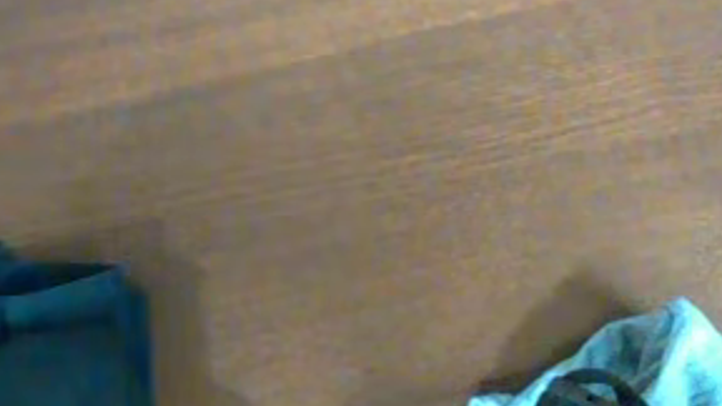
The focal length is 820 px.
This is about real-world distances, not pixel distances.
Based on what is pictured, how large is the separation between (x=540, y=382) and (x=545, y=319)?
0.041m

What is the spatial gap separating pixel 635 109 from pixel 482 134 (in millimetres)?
99

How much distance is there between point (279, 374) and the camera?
49.4 centimetres

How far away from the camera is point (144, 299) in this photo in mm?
507

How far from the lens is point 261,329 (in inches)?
19.81

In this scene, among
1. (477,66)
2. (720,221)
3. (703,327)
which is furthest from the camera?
(477,66)

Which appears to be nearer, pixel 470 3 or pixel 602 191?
pixel 602 191

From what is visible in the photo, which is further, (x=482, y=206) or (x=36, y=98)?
(x=36, y=98)

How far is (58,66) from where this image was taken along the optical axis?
0.565 meters

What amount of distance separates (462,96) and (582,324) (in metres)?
0.165

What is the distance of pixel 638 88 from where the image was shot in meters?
0.528

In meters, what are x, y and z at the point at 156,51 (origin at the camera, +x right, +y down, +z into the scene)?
(-0.138, -0.102, 0.562)

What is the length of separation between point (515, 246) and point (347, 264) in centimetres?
10.5

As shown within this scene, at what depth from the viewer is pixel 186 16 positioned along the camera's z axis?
56.8 cm

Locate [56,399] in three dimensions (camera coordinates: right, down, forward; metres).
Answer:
(-0.165, 0.107, 0.435)

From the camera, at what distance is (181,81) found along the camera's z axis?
55.5cm

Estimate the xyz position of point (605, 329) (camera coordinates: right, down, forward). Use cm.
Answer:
(14.4, 7.5, 47.3)

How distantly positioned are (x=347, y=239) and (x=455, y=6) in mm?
174

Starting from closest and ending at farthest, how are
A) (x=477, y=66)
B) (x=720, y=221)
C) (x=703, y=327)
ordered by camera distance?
(x=703, y=327) → (x=720, y=221) → (x=477, y=66)

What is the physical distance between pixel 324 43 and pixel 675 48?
0.753 ft

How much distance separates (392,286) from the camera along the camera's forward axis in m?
0.504

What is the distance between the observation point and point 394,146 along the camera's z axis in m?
0.530
